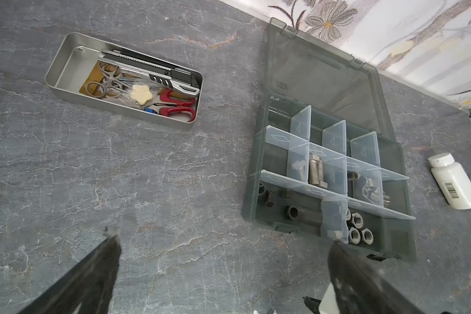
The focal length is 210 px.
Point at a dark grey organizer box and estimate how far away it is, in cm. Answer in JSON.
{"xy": [250, 201], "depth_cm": 29.0}
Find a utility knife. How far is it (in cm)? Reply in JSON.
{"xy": [150, 73], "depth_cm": 31.2}
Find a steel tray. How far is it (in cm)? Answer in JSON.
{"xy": [72, 68], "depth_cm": 29.8}
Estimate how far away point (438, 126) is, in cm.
54.4
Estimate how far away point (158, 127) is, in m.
0.314
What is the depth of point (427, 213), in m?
0.437
